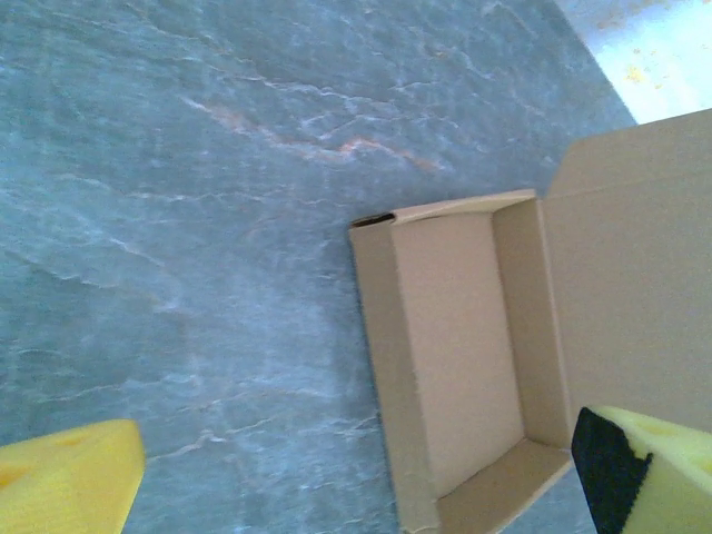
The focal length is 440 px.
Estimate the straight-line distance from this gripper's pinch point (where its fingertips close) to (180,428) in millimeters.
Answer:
148

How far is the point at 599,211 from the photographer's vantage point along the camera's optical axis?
293mm

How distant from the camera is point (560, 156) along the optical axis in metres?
0.409

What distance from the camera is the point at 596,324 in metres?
0.303

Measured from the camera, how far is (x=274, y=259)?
24.1 centimetres

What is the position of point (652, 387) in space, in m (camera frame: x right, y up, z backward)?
(0.197, -0.078, -0.283)

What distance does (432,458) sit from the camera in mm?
297

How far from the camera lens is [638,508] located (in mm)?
74

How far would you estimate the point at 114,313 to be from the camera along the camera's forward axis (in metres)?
0.196

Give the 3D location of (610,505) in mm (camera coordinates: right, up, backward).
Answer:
(49, -45, -81)

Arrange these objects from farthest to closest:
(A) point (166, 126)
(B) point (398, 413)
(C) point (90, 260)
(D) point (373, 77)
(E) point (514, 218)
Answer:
(E) point (514, 218) > (D) point (373, 77) > (B) point (398, 413) > (A) point (166, 126) > (C) point (90, 260)

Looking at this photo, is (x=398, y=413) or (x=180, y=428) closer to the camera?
(x=180, y=428)

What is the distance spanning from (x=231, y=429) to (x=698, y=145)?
31.1cm

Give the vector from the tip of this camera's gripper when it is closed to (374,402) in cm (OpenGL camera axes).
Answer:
(1.4, -5.0, -18.1)

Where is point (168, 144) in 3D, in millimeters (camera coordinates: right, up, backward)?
(-89, 61, -212)

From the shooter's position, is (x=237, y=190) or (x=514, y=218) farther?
(x=514, y=218)

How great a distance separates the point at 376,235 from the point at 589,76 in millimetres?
353

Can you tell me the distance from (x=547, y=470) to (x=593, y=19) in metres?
0.414

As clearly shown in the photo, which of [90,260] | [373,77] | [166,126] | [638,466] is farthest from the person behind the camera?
[373,77]

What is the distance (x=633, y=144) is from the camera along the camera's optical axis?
28.0 centimetres

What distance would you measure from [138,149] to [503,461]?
0.324m

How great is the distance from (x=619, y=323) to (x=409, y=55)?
0.233m

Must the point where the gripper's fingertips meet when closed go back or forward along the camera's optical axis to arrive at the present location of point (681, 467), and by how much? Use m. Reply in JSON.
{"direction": "back", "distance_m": 0.029}

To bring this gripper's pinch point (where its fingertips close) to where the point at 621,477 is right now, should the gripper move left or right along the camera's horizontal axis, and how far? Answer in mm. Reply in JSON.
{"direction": "right", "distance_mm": 47}

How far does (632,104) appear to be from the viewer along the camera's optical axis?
0.488 m

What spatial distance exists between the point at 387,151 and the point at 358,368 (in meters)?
0.142

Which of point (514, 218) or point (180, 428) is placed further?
point (514, 218)
